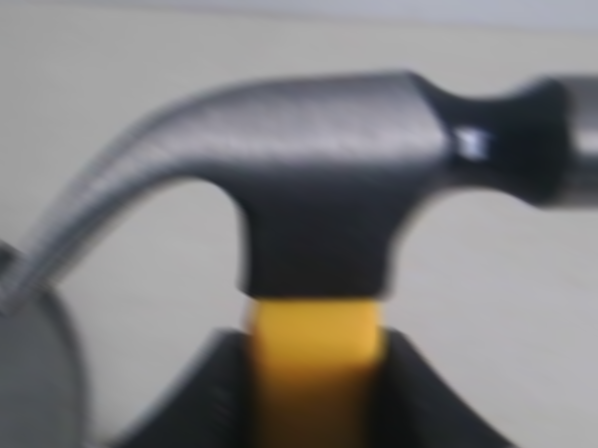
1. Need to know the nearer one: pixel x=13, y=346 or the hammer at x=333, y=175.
the hammer at x=333, y=175
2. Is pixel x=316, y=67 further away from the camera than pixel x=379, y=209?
yep
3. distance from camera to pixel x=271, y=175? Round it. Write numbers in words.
ten centimetres
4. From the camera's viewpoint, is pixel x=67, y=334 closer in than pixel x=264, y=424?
nope
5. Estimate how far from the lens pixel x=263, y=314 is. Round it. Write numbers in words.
eleven centimetres
